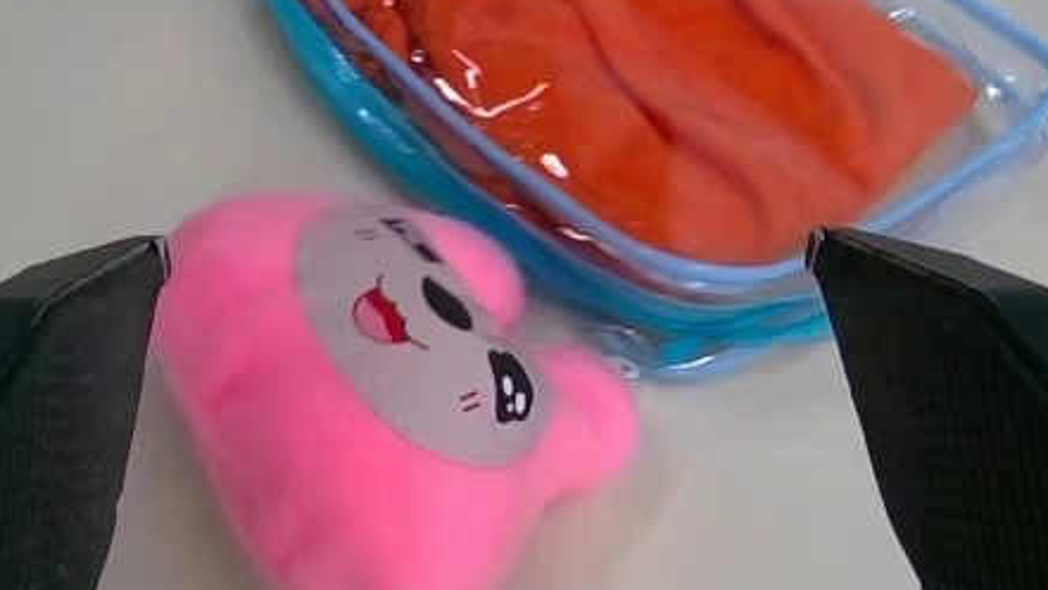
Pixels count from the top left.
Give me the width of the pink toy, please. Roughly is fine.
About 9 centimeters
